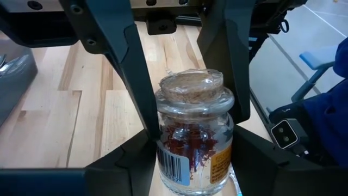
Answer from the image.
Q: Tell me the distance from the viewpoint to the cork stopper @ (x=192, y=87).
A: 0.074 metres
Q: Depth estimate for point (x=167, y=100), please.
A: 0.077 metres
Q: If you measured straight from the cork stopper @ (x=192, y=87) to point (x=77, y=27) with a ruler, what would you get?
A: 0.070 metres
